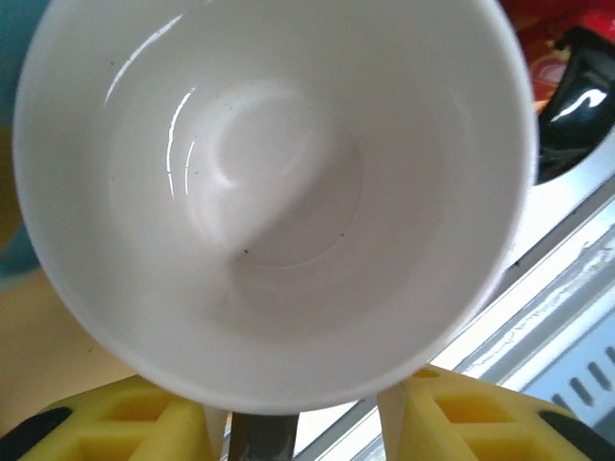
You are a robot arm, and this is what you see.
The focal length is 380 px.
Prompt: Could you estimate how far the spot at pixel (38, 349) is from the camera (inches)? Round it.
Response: 6 in

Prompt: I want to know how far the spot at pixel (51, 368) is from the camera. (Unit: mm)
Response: 144 mm

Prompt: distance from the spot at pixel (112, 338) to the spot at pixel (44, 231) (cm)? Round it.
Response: 2 cm

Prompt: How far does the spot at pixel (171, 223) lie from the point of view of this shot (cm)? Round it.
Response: 10 cm

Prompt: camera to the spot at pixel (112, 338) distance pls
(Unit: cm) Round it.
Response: 6 cm

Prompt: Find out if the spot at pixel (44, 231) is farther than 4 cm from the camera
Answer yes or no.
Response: yes

